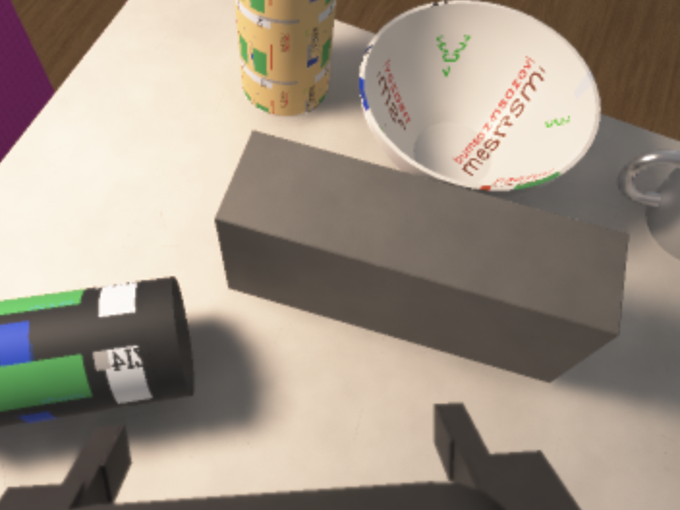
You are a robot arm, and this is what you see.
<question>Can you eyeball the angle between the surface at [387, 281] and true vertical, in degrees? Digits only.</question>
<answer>0</answer>
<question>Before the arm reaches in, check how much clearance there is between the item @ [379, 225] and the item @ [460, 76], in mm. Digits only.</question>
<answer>15</answer>
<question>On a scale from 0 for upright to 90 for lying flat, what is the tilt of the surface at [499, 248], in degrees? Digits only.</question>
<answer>90</answer>
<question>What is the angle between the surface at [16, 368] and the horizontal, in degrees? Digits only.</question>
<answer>27</answer>
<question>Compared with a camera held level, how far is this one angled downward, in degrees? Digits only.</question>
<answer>62</answer>
